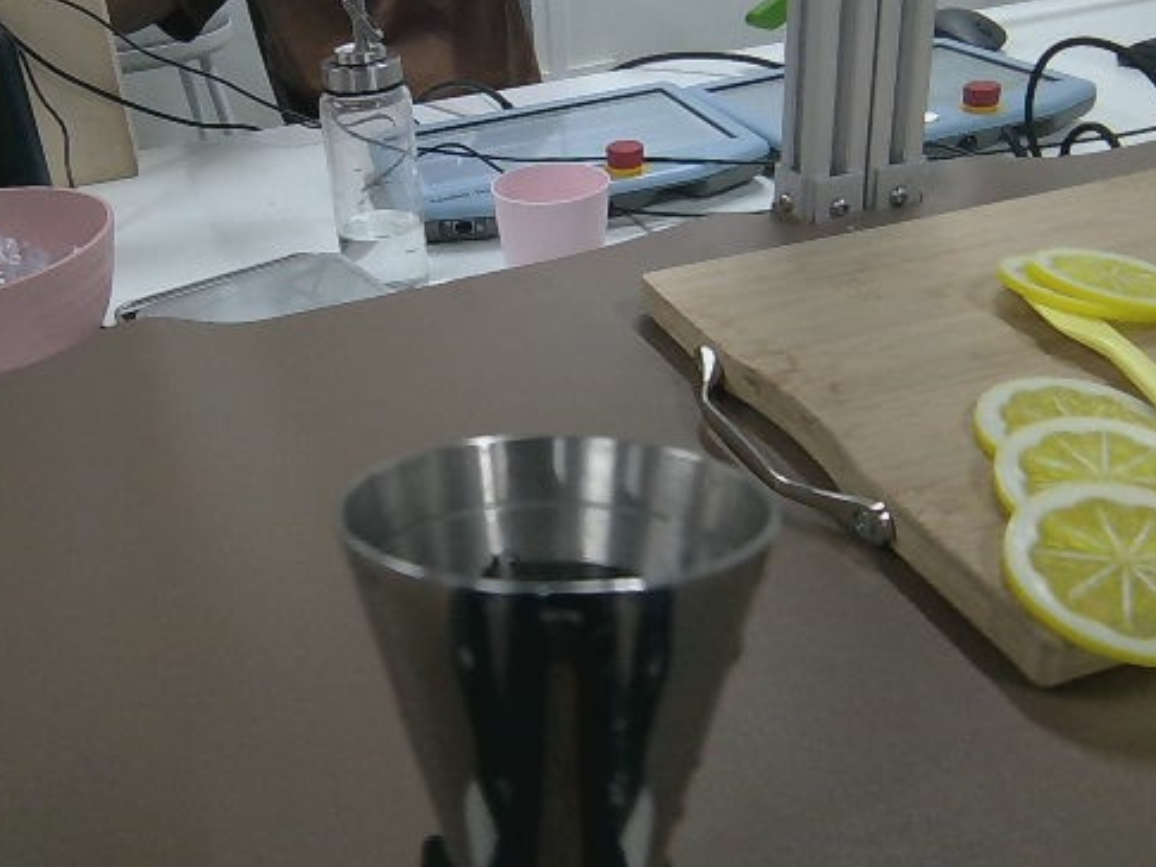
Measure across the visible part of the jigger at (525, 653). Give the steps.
Physical size ≈ 4.7 cm
Edges: (382, 653), (737, 653)
Size in the image = 737 - 382 = 355 px
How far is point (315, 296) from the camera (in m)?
0.69
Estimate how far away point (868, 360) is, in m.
0.39
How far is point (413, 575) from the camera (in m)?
0.13
